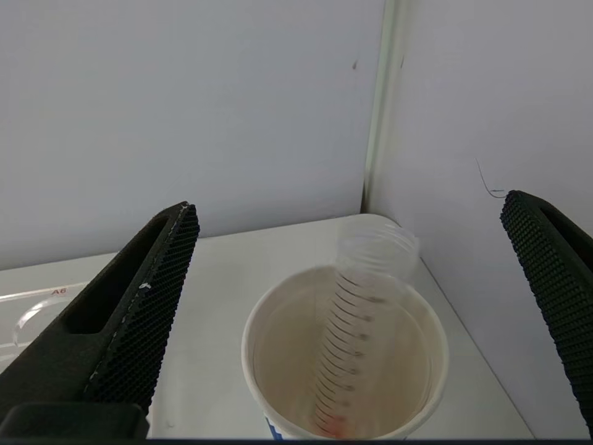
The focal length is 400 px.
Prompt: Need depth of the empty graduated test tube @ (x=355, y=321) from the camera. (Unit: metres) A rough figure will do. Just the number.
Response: 0.17

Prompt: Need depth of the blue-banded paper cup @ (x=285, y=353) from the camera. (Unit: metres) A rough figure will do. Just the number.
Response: 0.17

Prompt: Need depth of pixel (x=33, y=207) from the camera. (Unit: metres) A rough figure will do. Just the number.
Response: 0.30

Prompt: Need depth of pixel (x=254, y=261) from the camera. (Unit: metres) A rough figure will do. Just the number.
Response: 0.31

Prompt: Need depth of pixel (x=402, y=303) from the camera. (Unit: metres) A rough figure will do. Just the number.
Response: 0.17

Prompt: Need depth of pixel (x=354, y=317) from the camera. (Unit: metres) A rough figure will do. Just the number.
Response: 0.17

